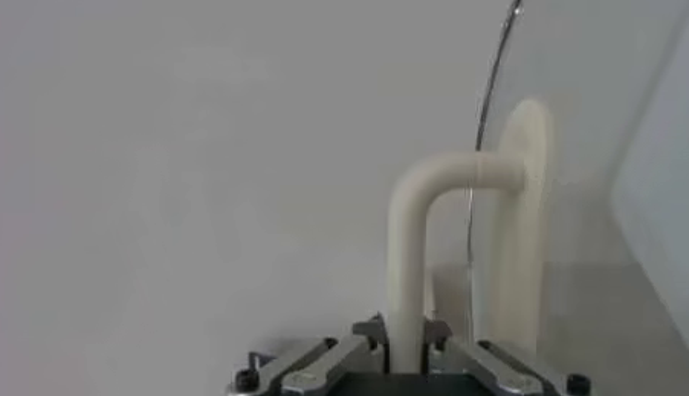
Tell me: pixel (266, 222) or pixel (223, 305), which is nearer the camera?
Should be pixel (266, 222).
Which of the two, pixel (232, 272) or pixel (22, 337), is further from the camera?
That would be pixel (22, 337).
Farther one, pixel (141, 243) or pixel (80, 97)?
pixel (141, 243)
